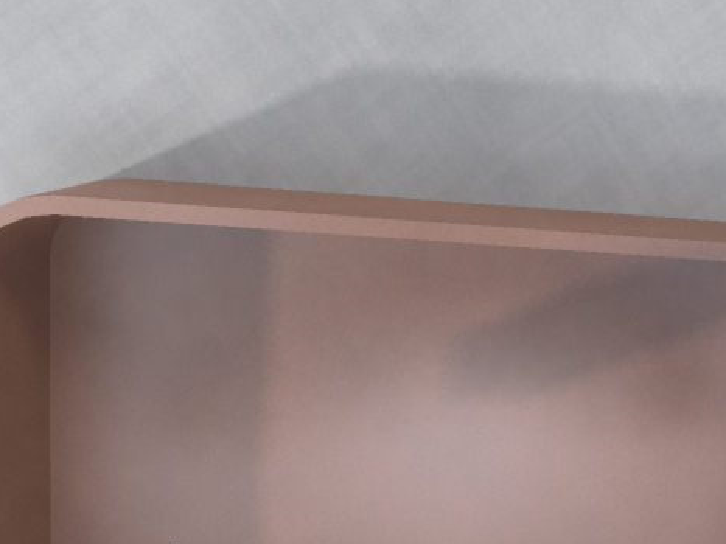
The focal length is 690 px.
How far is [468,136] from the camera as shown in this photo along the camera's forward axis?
14.6 cm

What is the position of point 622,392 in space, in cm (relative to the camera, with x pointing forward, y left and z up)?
(15.4, -5.9, -2.7)

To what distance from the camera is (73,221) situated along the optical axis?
0.496 ft

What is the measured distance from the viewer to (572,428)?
6.16 inches

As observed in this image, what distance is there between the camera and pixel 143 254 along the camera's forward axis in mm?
152

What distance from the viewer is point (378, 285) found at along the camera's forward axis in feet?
0.50

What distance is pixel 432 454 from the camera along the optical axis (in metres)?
0.16

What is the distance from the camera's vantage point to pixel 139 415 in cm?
16.0

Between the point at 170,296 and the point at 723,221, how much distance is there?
0.12 metres

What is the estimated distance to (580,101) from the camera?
143mm

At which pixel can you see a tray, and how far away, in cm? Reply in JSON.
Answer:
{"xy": [426, 411], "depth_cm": 15.7}

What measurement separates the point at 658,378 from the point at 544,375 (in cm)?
2.6

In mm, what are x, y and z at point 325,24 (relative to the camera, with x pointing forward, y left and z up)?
(142, 8, 51)
